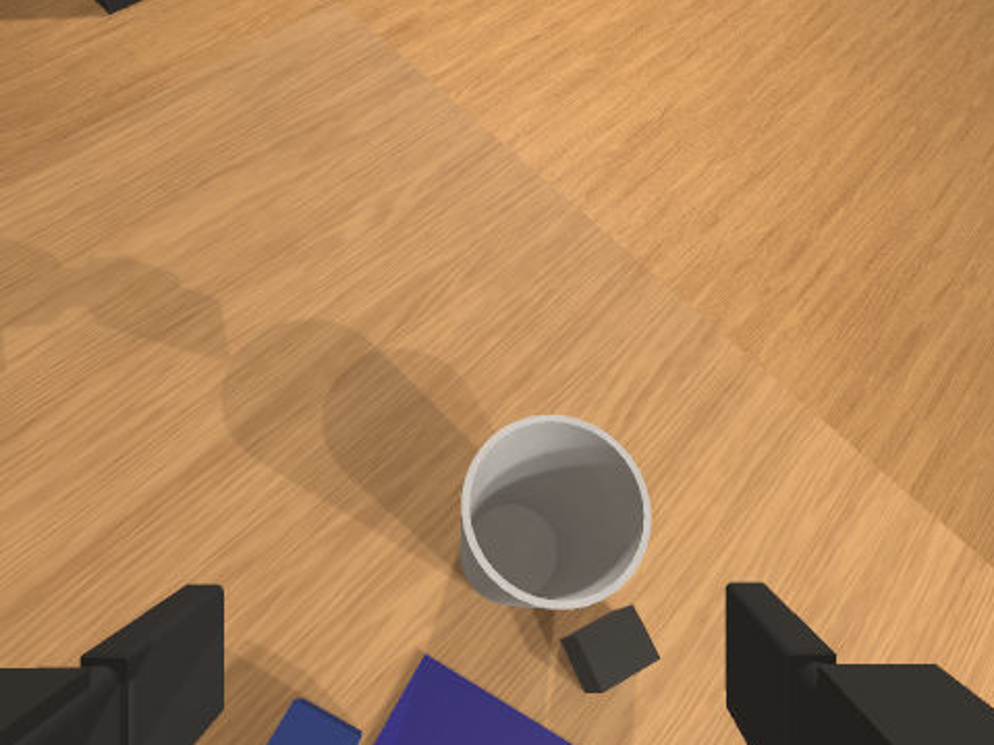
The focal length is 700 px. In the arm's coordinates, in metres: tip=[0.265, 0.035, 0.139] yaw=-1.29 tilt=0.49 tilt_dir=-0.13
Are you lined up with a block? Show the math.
Block: at (609, 650)
Where the gripper would land: (409, 671)
Offset right in the image: about 0.089 m
Offset up in the image: about 0.008 m
Image right, in the arm's axes = (cos(yaw), sin(yaw)) = (cos(-1.29), sin(-1.29)) = (0.277, -0.961)
Image up, in the arm's axes = (-sin(yaw), cos(yaw)) = (0.961, 0.277)
Move = offset right * image right + offset up * image up = 0.089 * (0.277, -0.961) + 0.008 * (0.961, 0.277) = (0.032, -0.083) m
Goal = tip + move = (0.265, 0.035) + (0.032, -0.083) = (0.297, -0.048) m
Distance to move = sqrt(0.032^2 + (-0.083)^2) = 0.089 m
Lined up (within 0.02 m)? 0.089 >= 0.02, so no
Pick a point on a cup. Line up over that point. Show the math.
Cup: at (553, 515)
Where the gripper would land: (409, 671)
Offset right in the image: about 0.066 m
Offset up in the image: about 0.071 m
Image right, in the arm's axes = (cos(yaw), sin(yaw)) = (cos(-1.29), sin(-1.29)) = (0.277, -0.961)
Image up, in the arm's axes = (-sin(yaw), cos(yaw)) = (0.961, 0.277)
Move = offset right * image right + offset up * image up = 0.066 * (0.277, -0.961) + 0.071 * (0.961, 0.277) = (0.087, -0.044) m
Goal = tip + move = (0.265, 0.035) + (0.087, -0.044) = (0.352, -0.009) m
Distance to move = sqrt(0.087^2 + (-0.044)^2) = 0.097 m
Already lined up (within 0.02 m)? 0.097 >= 0.02, so no
